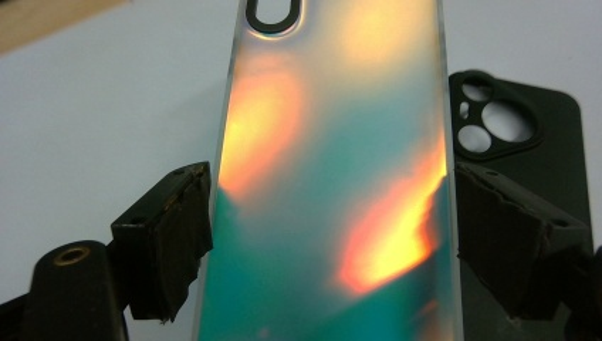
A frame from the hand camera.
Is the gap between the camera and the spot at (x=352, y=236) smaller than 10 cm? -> yes
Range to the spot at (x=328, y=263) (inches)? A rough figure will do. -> 3 in
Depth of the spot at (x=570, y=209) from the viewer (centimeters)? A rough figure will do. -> 15 cm
